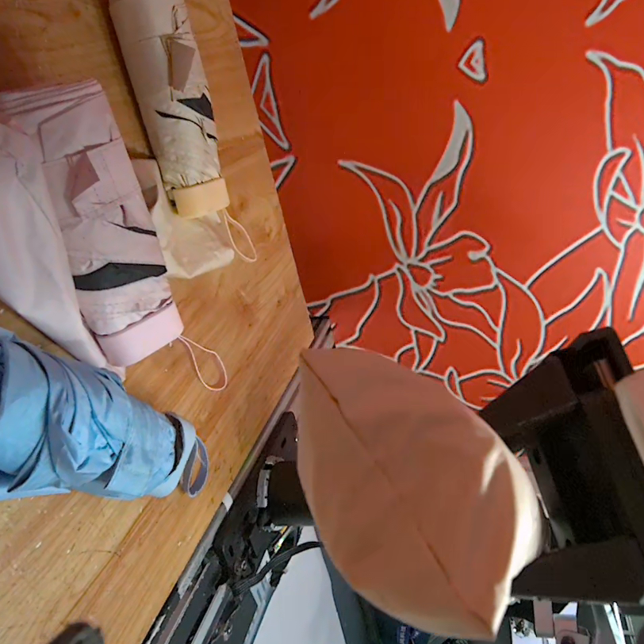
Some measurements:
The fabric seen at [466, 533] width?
6.1 cm
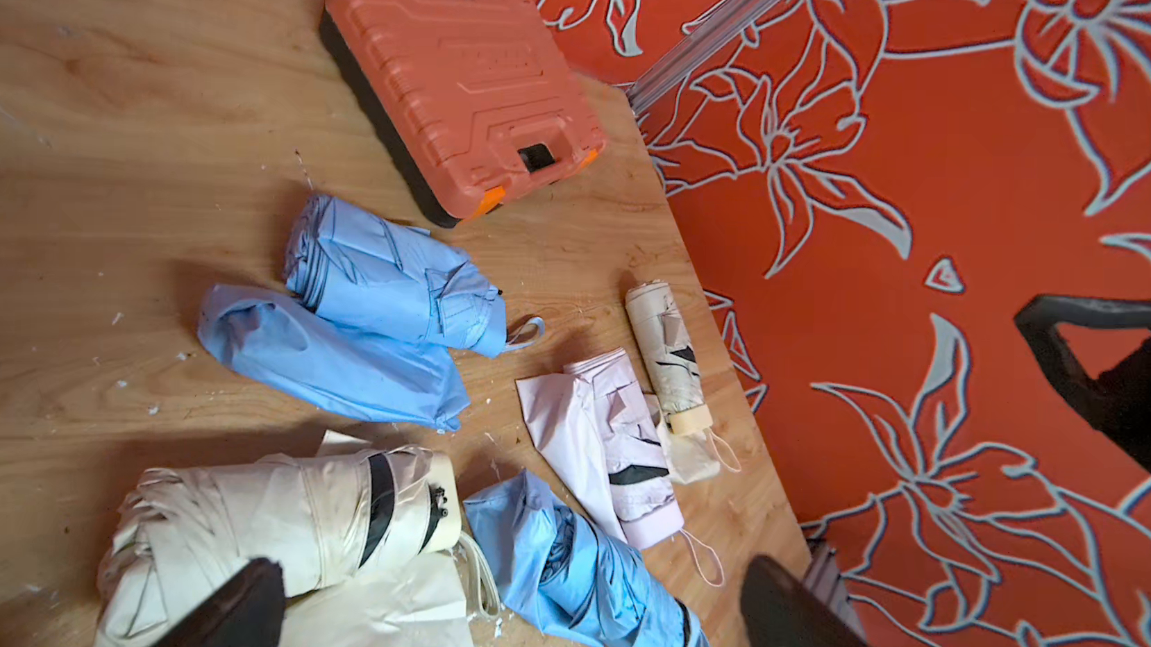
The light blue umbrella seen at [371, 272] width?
7.4 cm
